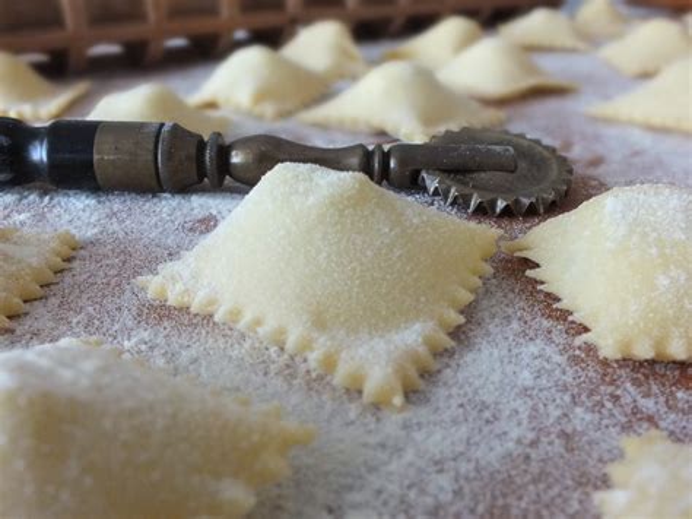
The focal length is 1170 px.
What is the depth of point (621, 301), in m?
0.225
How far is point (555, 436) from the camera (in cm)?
20.7
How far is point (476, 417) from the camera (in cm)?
21.0
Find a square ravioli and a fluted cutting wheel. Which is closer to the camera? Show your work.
Square ravioli: at (336, 275), depth ~ 22.6 cm
Fluted cutting wheel: at (501, 186), depth ~ 27.2 cm
Depths: 22.6 < 27.2
Closer to the camera: square ravioli
